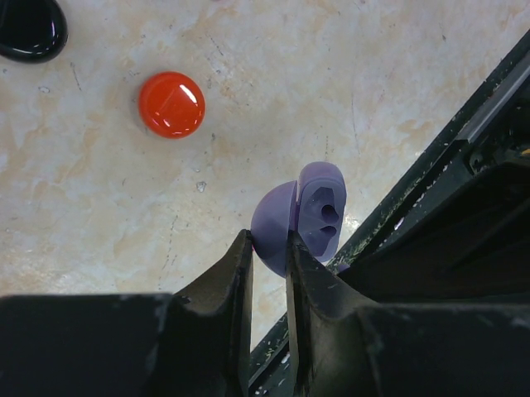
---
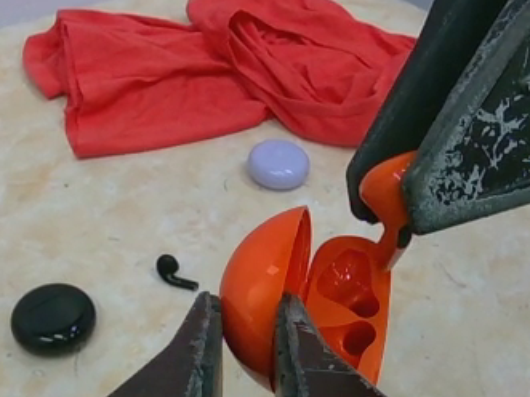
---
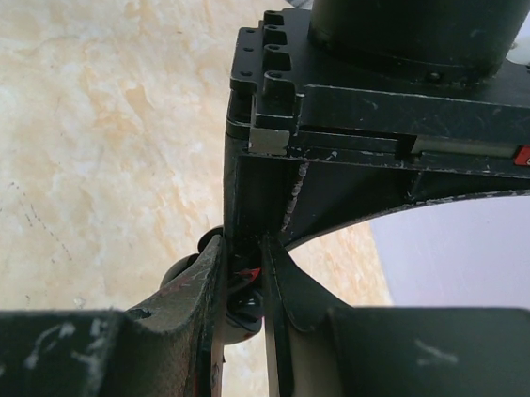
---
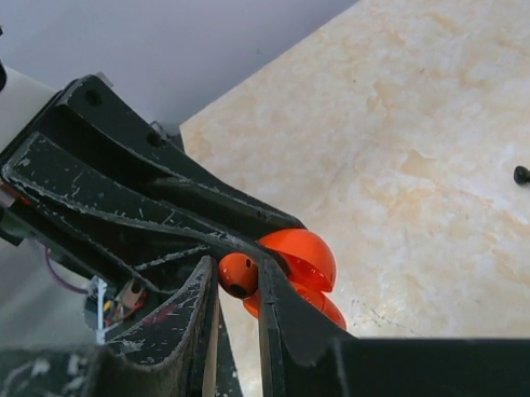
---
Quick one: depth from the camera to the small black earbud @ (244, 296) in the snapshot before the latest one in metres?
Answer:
I'd estimate 0.16 meters.
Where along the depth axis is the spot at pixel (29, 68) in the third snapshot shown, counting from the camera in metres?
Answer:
Close to 0.29 meters.
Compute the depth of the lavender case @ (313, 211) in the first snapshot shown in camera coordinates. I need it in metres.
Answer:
The camera is 0.14 meters from the lavender case @ (313, 211) in the first snapshot shown.
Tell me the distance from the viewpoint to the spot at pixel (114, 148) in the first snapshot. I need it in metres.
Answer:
Roughly 0.24 meters.
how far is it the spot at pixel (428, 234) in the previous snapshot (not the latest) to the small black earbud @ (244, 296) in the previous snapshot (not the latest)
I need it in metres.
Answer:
It's about 0.55 meters.
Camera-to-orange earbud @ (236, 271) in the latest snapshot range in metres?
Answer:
Depth: 0.14 meters.
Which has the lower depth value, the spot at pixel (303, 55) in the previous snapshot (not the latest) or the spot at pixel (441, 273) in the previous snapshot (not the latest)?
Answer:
The spot at pixel (303, 55) in the previous snapshot (not the latest) is in front.
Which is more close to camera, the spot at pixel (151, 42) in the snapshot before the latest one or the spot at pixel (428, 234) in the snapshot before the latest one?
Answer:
The spot at pixel (151, 42) in the snapshot before the latest one is in front.
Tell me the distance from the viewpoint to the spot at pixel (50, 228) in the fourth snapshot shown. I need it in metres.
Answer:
0.20 meters from the camera.
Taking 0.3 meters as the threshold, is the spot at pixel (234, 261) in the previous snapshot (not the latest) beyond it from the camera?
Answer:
no
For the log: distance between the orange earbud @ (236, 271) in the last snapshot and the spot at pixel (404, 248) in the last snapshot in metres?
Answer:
Best guess: 0.27 meters.
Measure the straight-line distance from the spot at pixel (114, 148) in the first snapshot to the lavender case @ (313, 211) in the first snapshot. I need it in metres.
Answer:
0.18 meters or so.
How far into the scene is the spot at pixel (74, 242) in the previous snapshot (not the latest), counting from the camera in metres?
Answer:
Roughly 0.27 meters.
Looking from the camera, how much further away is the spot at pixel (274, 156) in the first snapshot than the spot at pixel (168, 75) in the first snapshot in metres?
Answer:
About 0.07 meters further away.
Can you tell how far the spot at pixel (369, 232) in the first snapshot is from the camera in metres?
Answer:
0.38 meters, roughly.
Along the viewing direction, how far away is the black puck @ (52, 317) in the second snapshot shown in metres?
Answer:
Somewhere near 0.36 meters.
